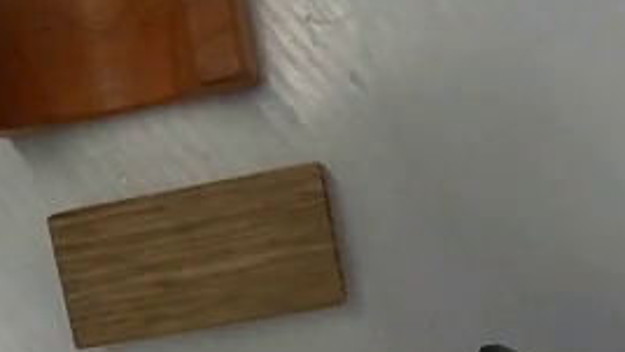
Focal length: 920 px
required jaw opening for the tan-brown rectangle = 2.9 cm.
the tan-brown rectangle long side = 5.8 cm.
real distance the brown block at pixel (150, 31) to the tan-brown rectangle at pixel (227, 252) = 4.8 cm.
